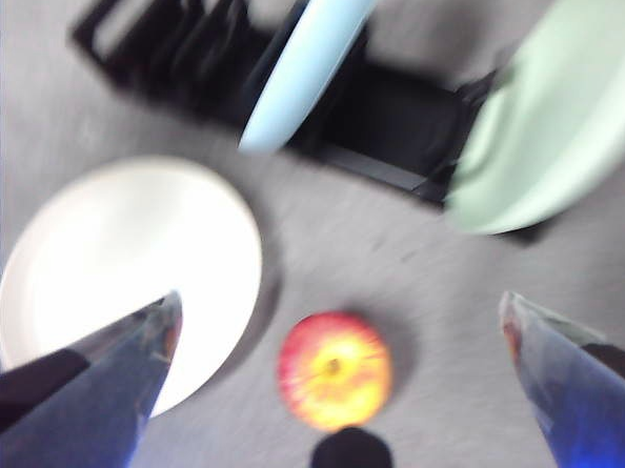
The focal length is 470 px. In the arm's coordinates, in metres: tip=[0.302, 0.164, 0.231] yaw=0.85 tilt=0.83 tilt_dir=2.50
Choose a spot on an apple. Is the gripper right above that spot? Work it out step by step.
Apple: at (334, 368)
Where the gripper would land: (364, 378)
Error right in the image ≈ -0.018 m
Error up in the image ≈ 0.005 m
Image right, in the arm's axes = (cos(yaw), sin(yaw)) = (cos(0.85), sin(0.85)) = (0.660, 0.751)
Image up, in the arm's axes = (-sin(yaw), cos(yaw)) = (-0.751, 0.660)
Move = error right × image right + error up × image up = -0.018 × (0.660, 0.751) + 0.005 × (-0.751, 0.660) = (-0.016, -0.010) m
Goal = tip + move = (0.302, 0.164) + (-0.016, -0.010) = (0.286, 0.154) m
Distance to move = √((-0.016)² + (-0.010)²) = 0.019 m
Lined up (within 0.02 m)? 0.019 < 0.02, so yes
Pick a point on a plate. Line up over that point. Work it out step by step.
Plate: at (144, 228)
Where the gripper would land: (364, 378)
Error right in the image ≈ -0.180 m
Error up in the image ≈ 0.124 m
Image right, in the arm's axes = (cos(yaw), sin(yaw)) = (cos(0.85), sin(0.85)) = (0.660, 0.751)
Image up, in the arm's axes = (-sin(yaw), cos(yaw)) = (-0.751, 0.660)
Move = error right × image right + error up × image up = -0.180 × (0.660, 0.751) + 0.124 × (-0.751, 0.660) = (-0.212, -0.053) m
Goal = tip + move = (0.302, 0.164) + (-0.212, -0.053) = (0.090, 0.111) m
Distance to move = √((-0.212)² + (-0.053)²) = 0.219 m
Lined up before the move (within 0.02 m)? 0.219 ≥ 0.02, so no
